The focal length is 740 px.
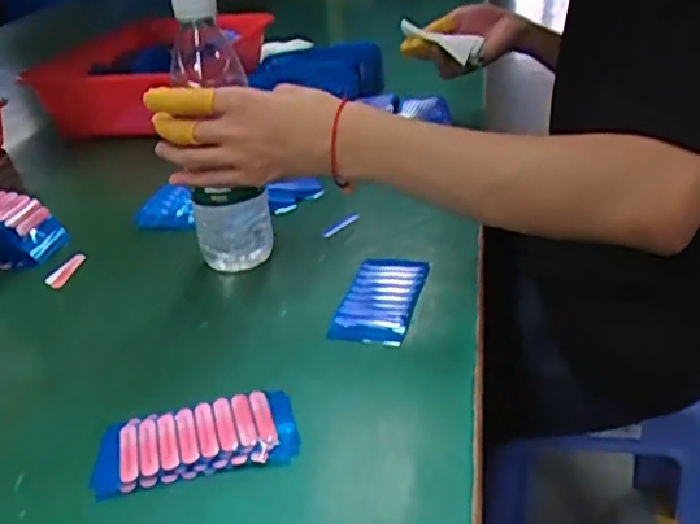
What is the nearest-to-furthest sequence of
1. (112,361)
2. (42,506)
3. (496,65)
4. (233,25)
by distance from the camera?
1. (42,506)
2. (112,361)
3. (496,65)
4. (233,25)

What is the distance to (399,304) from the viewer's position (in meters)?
0.578

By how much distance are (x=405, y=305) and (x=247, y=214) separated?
168 millimetres

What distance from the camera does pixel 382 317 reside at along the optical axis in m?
0.564

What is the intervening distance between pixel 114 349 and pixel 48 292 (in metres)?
0.125

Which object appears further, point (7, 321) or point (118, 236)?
point (118, 236)

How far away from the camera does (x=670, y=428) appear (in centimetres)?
89.7

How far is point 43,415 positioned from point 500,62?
2.582 feet

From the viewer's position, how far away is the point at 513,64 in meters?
1.022

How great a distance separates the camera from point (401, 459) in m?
0.443

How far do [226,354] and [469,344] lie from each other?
18.2 centimetres

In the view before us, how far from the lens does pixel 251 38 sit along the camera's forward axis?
3.900ft

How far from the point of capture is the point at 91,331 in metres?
0.601

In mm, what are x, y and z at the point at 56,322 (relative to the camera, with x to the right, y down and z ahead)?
(-244, 50, 618)

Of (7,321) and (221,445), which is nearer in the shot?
(221,445)

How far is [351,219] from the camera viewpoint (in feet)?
2.499

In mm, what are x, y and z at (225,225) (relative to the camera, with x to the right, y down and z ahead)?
(-108, -32, 646)

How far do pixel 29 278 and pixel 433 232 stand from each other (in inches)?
14.82

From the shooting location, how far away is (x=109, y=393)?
52.1 cm

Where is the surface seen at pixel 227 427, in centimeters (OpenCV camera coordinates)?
(-7.5, 10.2, 45.8)

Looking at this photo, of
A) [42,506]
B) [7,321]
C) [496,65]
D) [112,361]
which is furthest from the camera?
[496,65]

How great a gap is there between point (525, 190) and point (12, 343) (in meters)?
0.417
